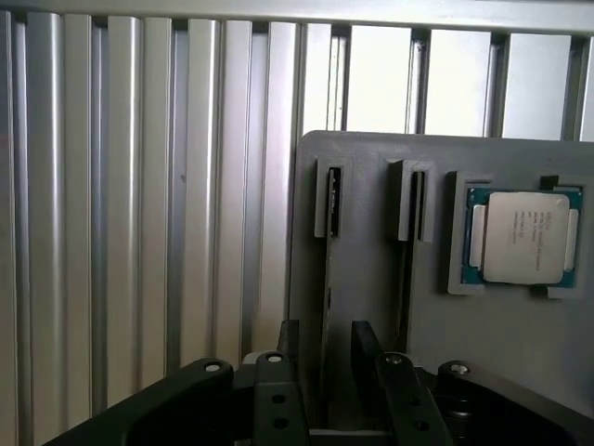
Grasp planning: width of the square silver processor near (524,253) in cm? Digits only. 3.8
